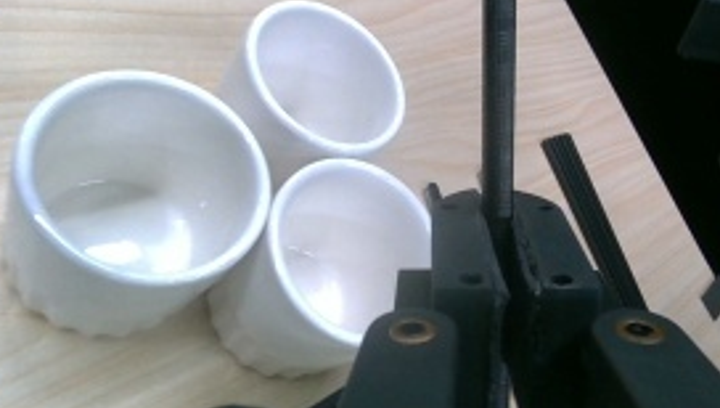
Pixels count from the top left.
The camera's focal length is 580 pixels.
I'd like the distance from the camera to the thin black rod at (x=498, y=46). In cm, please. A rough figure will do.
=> 9 centimeters
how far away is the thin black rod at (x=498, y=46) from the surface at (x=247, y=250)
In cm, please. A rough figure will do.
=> 10 centimeters
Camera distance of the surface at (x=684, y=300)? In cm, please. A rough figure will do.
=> 40 centimeters
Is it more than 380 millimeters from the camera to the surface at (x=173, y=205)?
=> no
